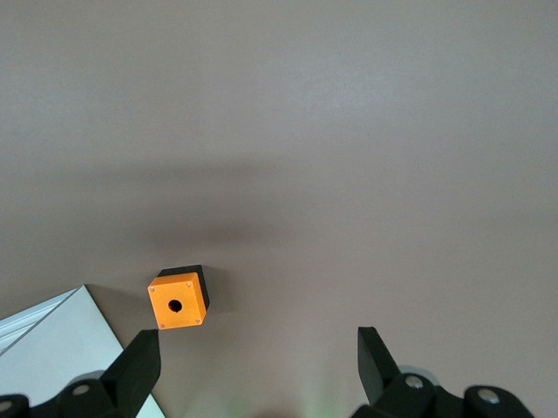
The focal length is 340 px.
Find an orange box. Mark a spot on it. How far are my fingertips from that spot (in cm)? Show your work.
Where the fingertips would meet: at (258, 333), depth: about 16.4 cm
Orange box: at (179, 296), depth: about 51.8 cm
Ahead = object depth - fingertip depth = 51.8 - 16.4 = 35.4 cm
Right of the fingertips: about -14.6 cm
Down from the fingertips: about 7.3 cm
Distance = sqrt(ahead^2 + right^2 + down^2) = sqrt(35.4^2 + (-14.6)^2 + 7.3^2) = 39.0 cm
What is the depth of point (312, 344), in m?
0.610
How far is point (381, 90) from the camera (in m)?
0.499
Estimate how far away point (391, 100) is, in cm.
50.3
